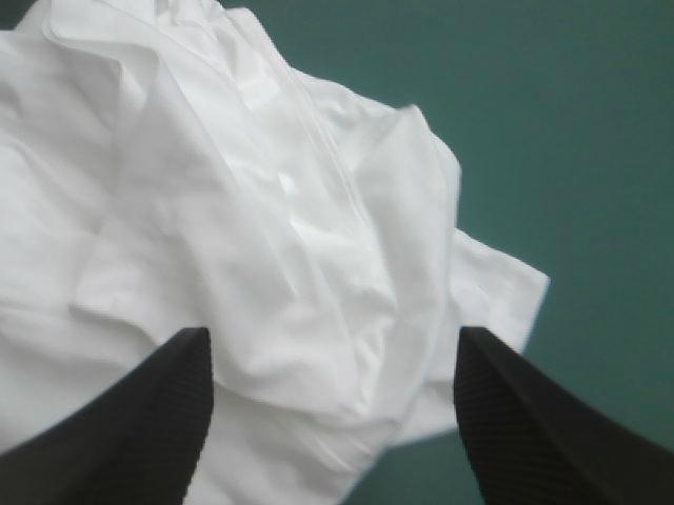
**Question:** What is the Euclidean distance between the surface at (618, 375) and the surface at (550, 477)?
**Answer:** About 238 mm.

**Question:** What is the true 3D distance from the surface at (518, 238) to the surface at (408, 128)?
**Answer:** About 87 mm.

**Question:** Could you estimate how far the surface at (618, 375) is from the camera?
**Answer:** About 276 mm.

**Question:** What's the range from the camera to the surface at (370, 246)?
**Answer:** About 269 mm.

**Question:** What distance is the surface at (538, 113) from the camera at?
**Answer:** About 315 mm.

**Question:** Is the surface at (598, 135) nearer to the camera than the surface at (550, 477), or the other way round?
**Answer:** The surface at (550, 477).

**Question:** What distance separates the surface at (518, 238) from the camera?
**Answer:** About 291 mm.

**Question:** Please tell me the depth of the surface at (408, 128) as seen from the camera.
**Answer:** About 293 mm.

